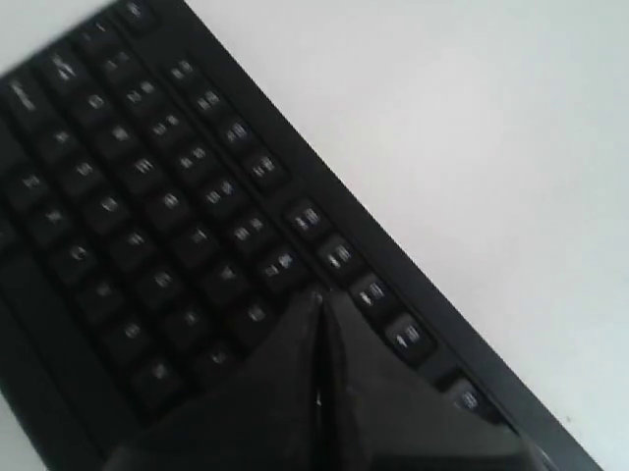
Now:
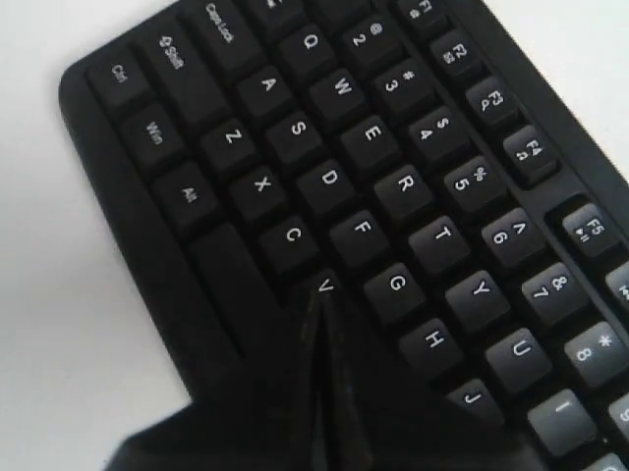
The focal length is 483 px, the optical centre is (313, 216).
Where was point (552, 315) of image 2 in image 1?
[283, 287]
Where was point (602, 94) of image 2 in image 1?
[338, 117]
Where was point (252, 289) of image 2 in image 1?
[53, 303]
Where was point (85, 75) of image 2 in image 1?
out of view
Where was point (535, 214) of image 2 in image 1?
[271, 213]
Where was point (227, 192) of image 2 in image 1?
[32, 228]
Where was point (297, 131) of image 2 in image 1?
[86, 173]
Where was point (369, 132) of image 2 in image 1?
[142, 167]
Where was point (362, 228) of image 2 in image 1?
[139, 241]
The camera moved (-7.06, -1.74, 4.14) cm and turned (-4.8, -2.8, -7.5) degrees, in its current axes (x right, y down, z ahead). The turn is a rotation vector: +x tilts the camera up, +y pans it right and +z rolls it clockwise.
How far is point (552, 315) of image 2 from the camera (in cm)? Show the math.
In image 1: (283, 287)
Lens distortion: small
Without the rotation = (283, 287) rotated by (4.8, 2.8, 7.5) degrees = (300, 243)
Disparity in x = 300 − 552 = -252 px
Pixels from centre = 300 − 313 = -13 px
Depth = (focal length × move right − pixels from centre × move ahead) / disparity = (483 × (-7.06) − (-13) × 4.14) / (-252) = (-3409.98 − (-53.82)) / (-252) = -3356.16 / (-252) = 13.3 cm
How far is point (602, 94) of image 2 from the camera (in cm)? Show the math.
In image 1: (338, 117)
Lens distortion: small
Without the rotation = (338, 117) rotated by (4.8, 2.8, 7.5) degrees = (378, 79)
Disparity in x = 378 − 602 = -224 px
Pixels from centre = 378 − 313 = 65 px
Depth = (focal length × move right − pixels from centre × move ahead) / disparity = (483 × (-7.06) − 65 × 4.14) / (-224) = (-3409.98 − 269.1) / (-224) = -3679.08 / (-224) = 16.4 cm
